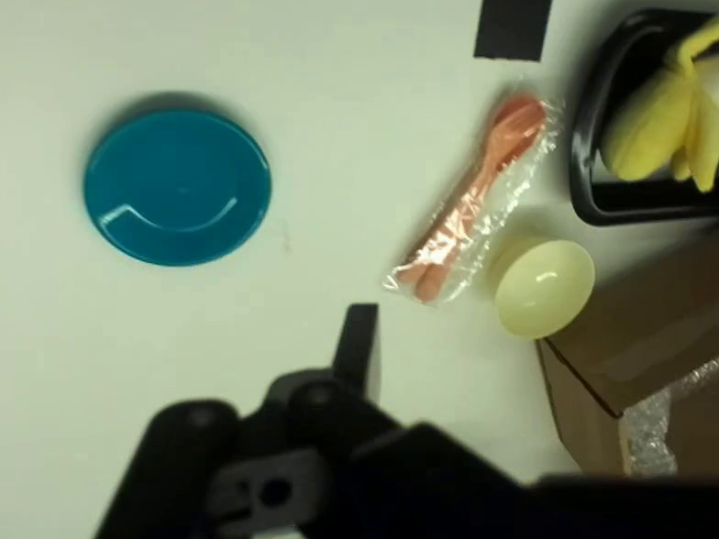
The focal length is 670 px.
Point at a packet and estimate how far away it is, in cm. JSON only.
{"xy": [471, 203], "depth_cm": 46.4}
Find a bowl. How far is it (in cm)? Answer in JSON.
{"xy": [545, 289], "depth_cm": 51.5}
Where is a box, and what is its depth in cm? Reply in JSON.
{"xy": [691, 314], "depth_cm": 50.2}
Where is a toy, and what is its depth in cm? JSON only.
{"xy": [658, 128], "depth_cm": 44.4}
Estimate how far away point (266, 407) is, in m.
0.121
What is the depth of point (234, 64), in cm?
37.1
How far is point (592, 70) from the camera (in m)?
0.436
